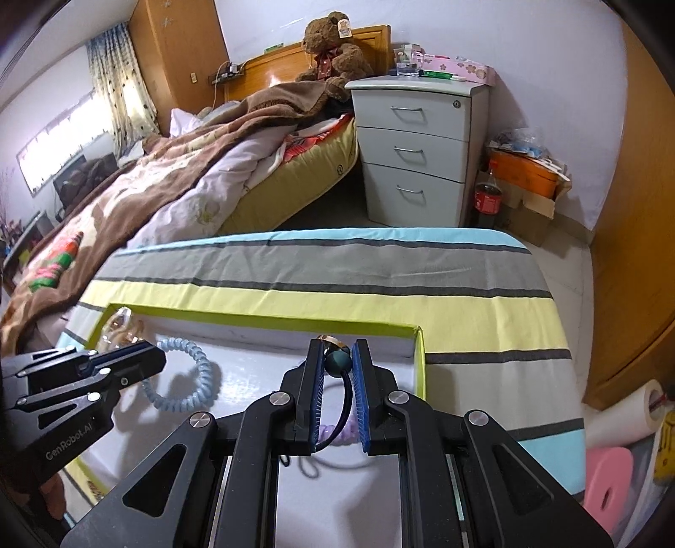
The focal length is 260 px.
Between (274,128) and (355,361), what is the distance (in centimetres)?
82.2

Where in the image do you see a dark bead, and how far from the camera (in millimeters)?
[336, 363], 117 millimeters

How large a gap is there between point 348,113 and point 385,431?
1.00 m

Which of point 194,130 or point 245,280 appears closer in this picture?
point 245,280

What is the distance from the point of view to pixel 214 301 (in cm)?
20.8

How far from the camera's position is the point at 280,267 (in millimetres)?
221

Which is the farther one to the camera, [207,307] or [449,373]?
[207,307]

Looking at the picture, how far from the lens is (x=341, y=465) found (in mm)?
113

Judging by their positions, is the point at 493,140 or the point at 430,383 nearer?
the point at 430,383

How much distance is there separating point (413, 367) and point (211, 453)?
0.387ft

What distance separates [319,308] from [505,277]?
0.486 ft

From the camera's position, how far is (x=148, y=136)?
5.581ft

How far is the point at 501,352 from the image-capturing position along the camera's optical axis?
0.14 metres

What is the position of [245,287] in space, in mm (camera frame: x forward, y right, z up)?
(212, -77, -4)

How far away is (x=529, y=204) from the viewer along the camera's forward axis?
713 millimetres

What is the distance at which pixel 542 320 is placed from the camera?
14.3cm

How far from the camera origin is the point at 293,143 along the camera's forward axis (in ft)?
2.43

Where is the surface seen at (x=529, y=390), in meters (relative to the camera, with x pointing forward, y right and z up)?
(0.116, 0.118, -0.065)
